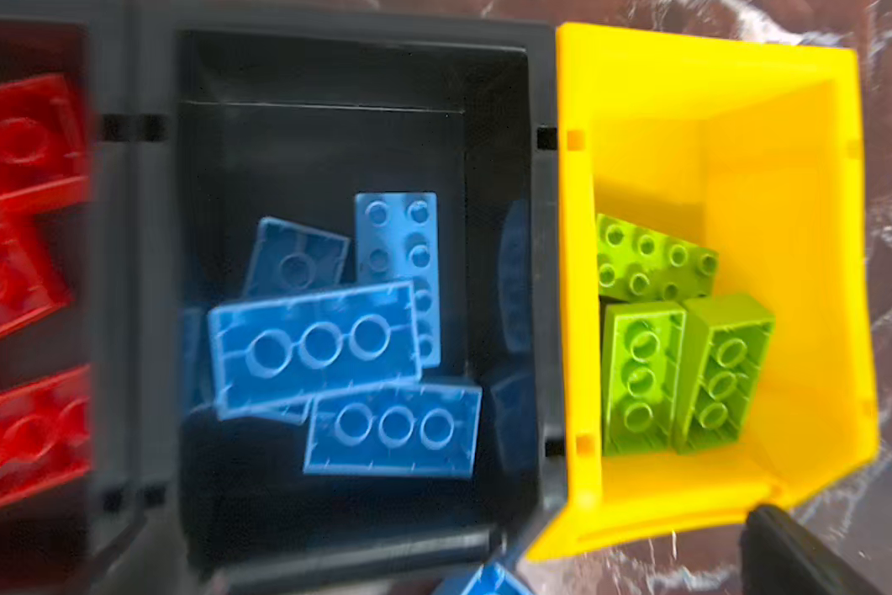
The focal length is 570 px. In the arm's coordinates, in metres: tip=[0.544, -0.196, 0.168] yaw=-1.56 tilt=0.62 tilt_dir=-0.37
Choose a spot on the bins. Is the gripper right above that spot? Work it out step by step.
Bins: pixel (572, 204)
Going straight down, the gripper lands at: (378, 395)
Error right in the image ~ 0.054 m
Error up in the image ~ 0.062 m
Image right, in the arm's axes = (cos(yaw), sin(yaw)) = (cos(-1.56), sin(-1.56)) = (0.011, -1.000)
Image up, in the arm's axes = (-sin(yaw), cos(yaw)) = (1.000, 0.011)
Move = error right * image right + error up * image up = 0.054 * (0.011, -1.000) + 0.062 * (1.000, 0.011) = (0.063, -0.053) m
Target = tip + move = (0.544, -0.196) + (0.063, -0.053) = (0.607, -0.249) m
Distance to move = sqrt(0.063**2 + (-0.053)**2) = 0.082 m
Lined up (within 0.02 m)? 0.082 >= 0.02, so no
